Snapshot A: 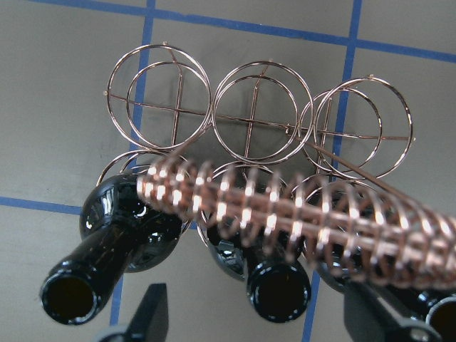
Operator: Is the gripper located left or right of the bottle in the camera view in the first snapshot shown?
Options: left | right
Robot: right
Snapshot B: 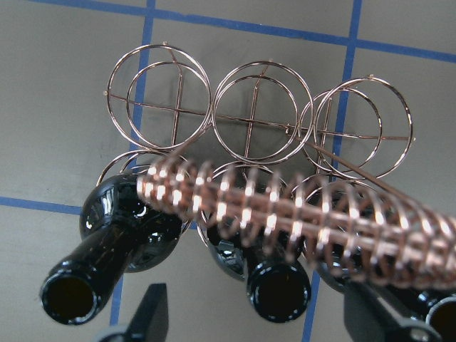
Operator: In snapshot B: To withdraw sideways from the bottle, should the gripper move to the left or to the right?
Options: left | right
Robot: right
